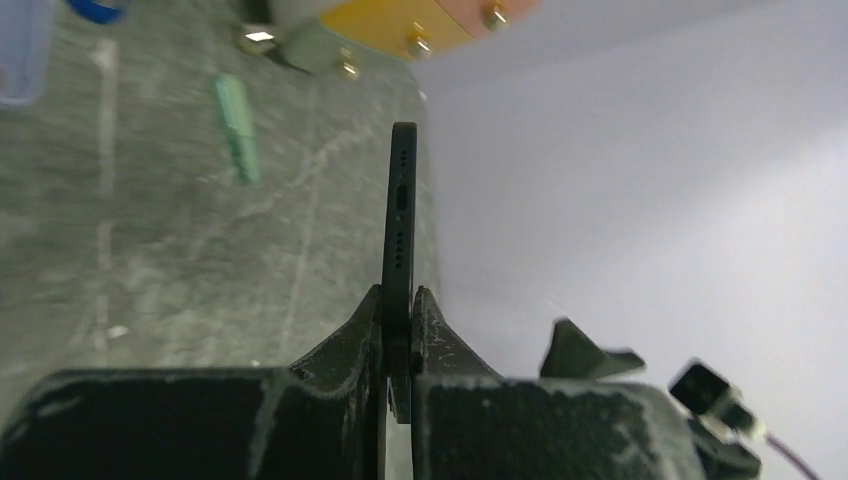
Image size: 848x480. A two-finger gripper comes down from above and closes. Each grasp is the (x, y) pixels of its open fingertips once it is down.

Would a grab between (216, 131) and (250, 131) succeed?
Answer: Yes

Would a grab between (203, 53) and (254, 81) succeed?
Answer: No

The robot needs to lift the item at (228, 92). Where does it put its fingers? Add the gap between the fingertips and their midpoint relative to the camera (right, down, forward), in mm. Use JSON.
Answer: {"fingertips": [[204, 119], [257, 143]], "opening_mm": 56, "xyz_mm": [-152, -89, 345]}

